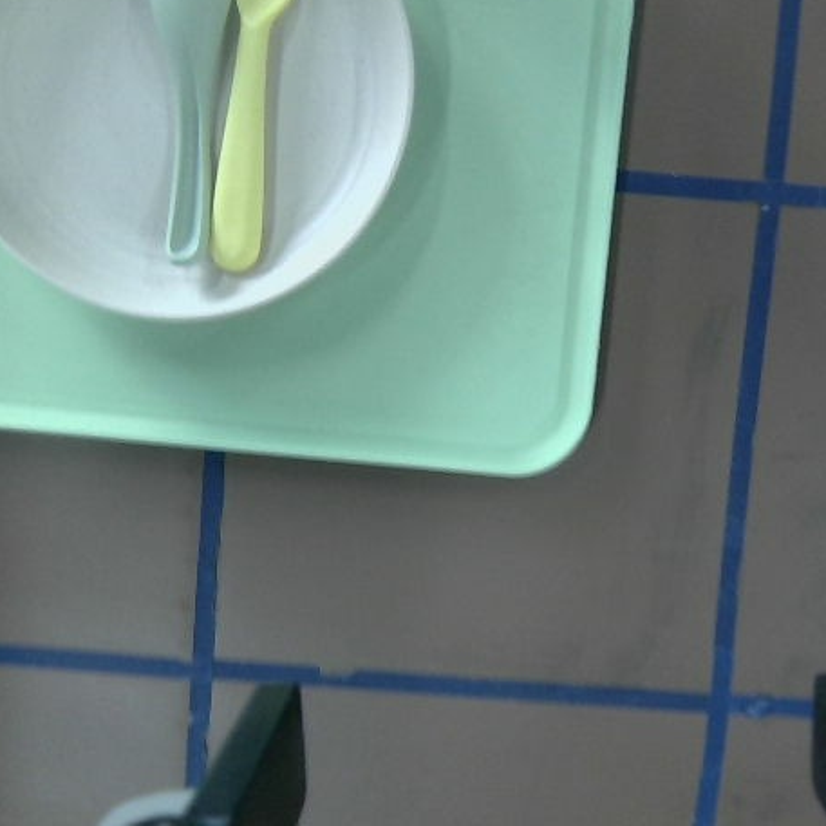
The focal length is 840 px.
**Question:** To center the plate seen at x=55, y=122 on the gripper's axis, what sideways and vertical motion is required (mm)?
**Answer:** 204 millimetres to the left, then 155 millimetres up

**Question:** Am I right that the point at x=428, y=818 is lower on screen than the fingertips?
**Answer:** yes

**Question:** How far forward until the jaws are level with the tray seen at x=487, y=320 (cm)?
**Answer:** 22.9 centimetres

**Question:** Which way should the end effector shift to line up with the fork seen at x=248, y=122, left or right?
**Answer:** left

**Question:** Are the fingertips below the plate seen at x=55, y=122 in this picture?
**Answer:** yes

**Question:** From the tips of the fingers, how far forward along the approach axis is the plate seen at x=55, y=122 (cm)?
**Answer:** 22.1 centimetres

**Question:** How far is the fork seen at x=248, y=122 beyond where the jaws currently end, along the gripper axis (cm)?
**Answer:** 21.7 centimetres

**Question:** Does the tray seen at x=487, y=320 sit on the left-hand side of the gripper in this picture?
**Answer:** yes

